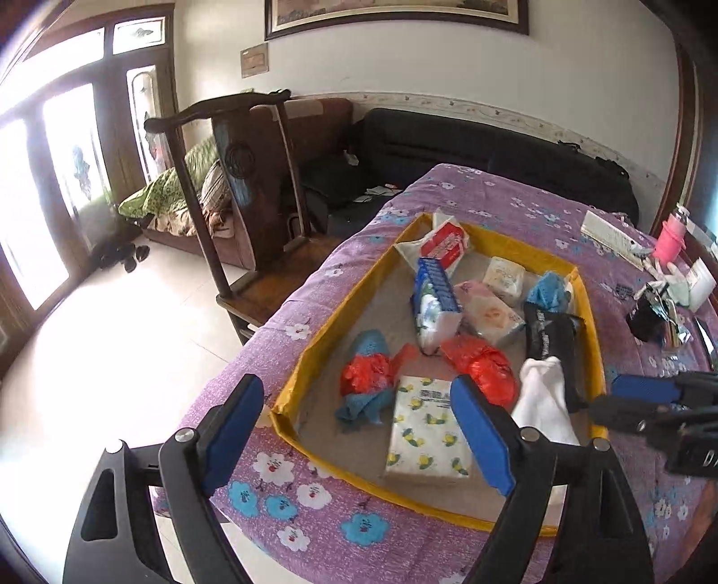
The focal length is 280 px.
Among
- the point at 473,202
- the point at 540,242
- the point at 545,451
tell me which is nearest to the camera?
the point at 545,451

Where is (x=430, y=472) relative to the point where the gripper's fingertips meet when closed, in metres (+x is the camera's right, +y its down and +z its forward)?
(0.043, 0.065, 0.005)

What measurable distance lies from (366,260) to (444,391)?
0.624ft

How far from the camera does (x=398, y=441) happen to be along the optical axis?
0.500 feet

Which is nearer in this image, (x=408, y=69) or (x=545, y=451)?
(x=545, y=451)

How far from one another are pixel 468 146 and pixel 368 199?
2.251 feet

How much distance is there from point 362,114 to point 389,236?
1.768m

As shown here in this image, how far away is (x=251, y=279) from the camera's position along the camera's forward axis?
76.6 cm

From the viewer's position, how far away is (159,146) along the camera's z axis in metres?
2.010

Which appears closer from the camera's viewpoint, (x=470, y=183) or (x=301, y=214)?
(x=470, y=183)

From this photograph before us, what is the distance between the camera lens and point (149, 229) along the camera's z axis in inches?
70.11

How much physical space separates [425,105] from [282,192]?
43.71 inches

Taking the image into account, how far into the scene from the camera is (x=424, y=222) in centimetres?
34.9

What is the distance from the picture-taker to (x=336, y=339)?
0.730 feet

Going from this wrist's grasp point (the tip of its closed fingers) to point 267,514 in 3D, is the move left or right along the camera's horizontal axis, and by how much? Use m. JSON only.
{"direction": "left", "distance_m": 0.058}

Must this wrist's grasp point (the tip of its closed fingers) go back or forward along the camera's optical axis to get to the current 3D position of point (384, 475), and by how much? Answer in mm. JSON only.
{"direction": "forward", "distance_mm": 23}

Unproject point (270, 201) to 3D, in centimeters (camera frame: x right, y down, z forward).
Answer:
(-25.6, -29.4, 74.6)

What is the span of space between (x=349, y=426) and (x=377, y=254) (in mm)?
214

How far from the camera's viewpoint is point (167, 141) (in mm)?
438

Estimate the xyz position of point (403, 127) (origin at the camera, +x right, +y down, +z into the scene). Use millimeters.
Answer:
(275, -1057, 1416)

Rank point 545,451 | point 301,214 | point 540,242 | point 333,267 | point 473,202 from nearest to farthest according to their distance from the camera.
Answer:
1. point 545,451
2. point 333,267
3. point 540,242
4. point 473,202
5. point 301,214

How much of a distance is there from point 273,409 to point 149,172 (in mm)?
3211

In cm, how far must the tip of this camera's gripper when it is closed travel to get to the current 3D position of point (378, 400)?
5.7

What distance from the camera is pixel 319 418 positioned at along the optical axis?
0.187 metres

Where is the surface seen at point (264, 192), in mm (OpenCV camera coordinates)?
(-270, -316, 721)

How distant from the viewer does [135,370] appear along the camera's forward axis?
1033mm

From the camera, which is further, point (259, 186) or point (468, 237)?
point (259, 186)
